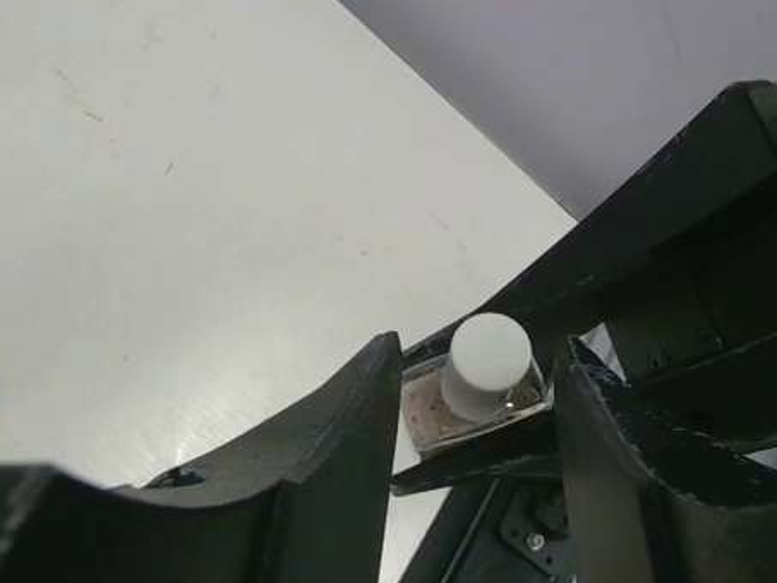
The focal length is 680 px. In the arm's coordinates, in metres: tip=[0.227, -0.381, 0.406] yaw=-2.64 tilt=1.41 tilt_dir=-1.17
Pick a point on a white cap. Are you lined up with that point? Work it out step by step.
White cap: at (489, 360)
Going straight down, the gripper lands at: (476, 346)
Offset right in the image ≈ -0.005 m
Offset up in the image ≈ -0.009 m
Image right, in the arm's axes = (cos(yaw), sin(yaw)) = (cos(-2.64), sin(-2.64)) = (-0.877, -0.481)
Image up, in the arm's axes = (-sin(yaw), cos(yaw)) = (0.481, -0.877)
Move = offset right · image right + offset up · image up = -0.005 · (-0.877, -0.481) + (-0.009) · (0.481, -0.877) = (0.000, 0.010) m
Goal = tip + move = (0.227, -0.381) + (0.000, 0.010) = (0.227, -0.371) m
Distance to move = √(0.000² + 0.010²) = 0.010 m
Lined up (within 0.02 m)? 0.010 < 0.02, so yes
